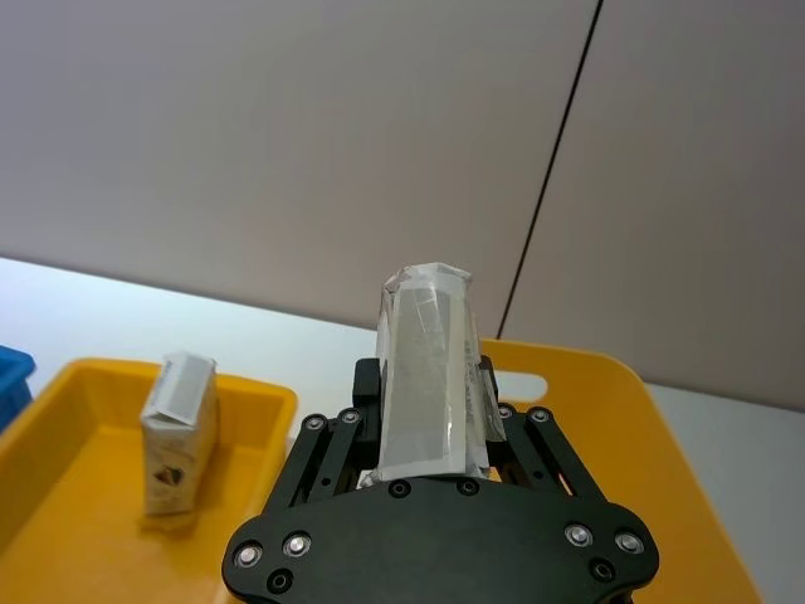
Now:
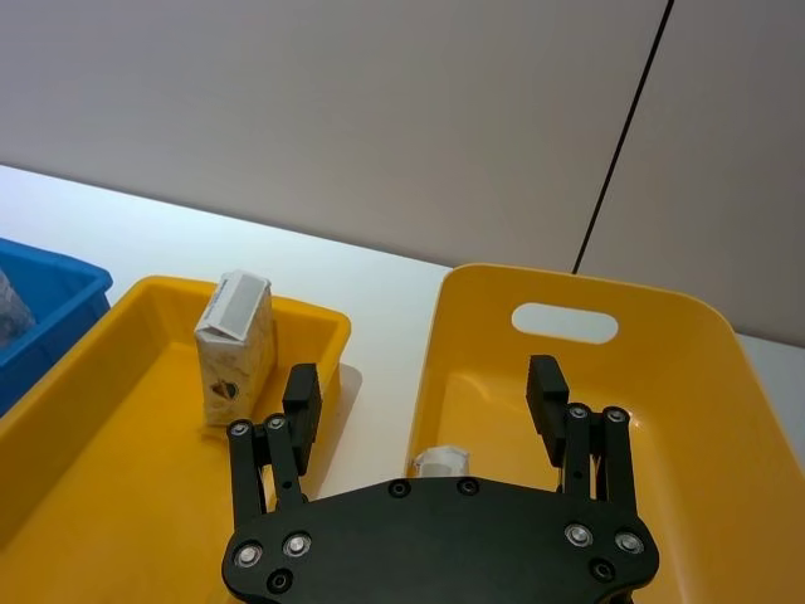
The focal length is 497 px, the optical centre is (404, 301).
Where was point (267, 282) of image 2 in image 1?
[212, 362]
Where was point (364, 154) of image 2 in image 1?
[300, 228]
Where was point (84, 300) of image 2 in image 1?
[5, 388]
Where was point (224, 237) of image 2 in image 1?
[154, 310]
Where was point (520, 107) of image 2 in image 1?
[446, 187]
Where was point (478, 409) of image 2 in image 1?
hidden
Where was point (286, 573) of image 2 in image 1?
on the gripper
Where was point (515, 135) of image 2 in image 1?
[442, 211]
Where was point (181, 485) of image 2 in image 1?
[119, 586]
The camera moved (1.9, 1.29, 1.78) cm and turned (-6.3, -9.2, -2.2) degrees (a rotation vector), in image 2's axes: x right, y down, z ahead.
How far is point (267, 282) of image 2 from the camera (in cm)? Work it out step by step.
Same point in image 1: (212, 362)
Lens distortion: small
With the camera's turn undone = (212, 362) rotated by (6.3, 9.2, 2.2) degrees = (299, 300)
Parallax in x = 299 - 267 = 32 px
Pixels from centre = 299 - 404 = -105 px
Depth = (focal length × move right - pixels from centre × move ahead) / parallax = (497 × 1.9 - (-105) × 1.78) / 32 = (944.3 - (-186.9)) / 32 = 1131.2 / 32 = 35.4 cm
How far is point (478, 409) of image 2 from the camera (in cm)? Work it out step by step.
Same point in image 1: hidden, so can't triangulate
Depth by eye ≈ 41.1 cm
